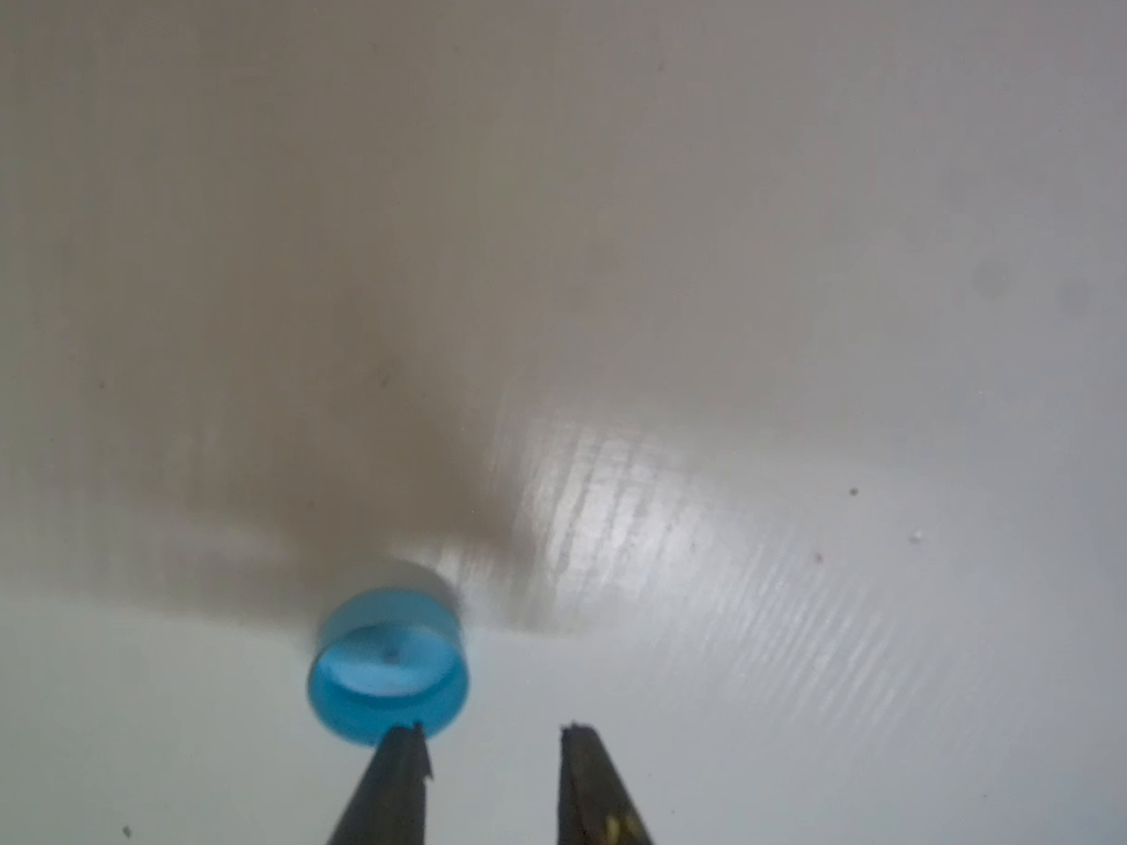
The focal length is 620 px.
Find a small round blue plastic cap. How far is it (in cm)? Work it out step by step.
Position in the image: (386, 664)
Endpoints: (309, 676), (464, 657)
Apparent size = sqrt((464 - 309)^2 + (676 - 657)^2) = 156 px
Physical size: about 2.6 cm
Distance = focal length * physical size / apparent size = 620 * 2.6 / 156 = 10.3 cm
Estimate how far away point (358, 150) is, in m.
0.07
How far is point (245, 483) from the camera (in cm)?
9.1
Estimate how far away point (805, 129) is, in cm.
7.7
